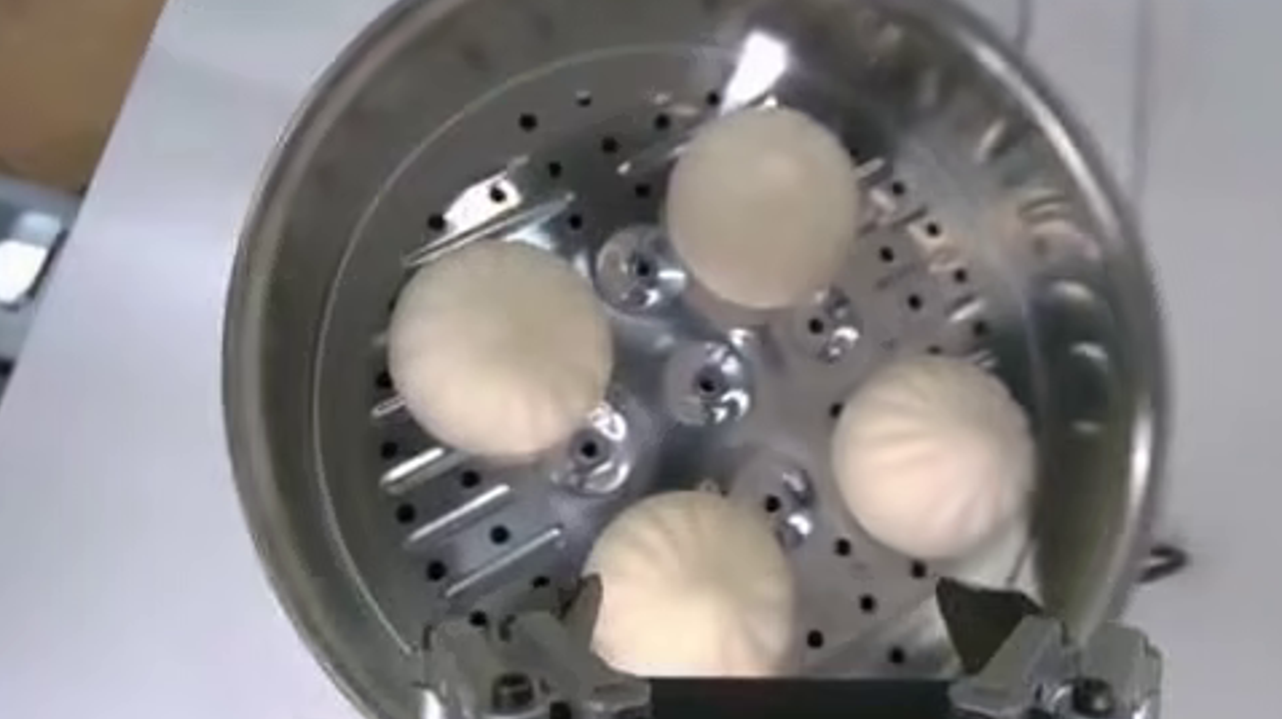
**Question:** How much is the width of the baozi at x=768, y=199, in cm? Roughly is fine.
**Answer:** 7 centimetres.

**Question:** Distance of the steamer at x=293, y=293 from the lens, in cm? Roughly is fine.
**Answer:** 27 centimetres.

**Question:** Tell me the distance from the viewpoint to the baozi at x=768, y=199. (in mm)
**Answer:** 313 millimetres.

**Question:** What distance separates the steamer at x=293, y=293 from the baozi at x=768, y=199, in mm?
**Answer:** 160 millimetres.

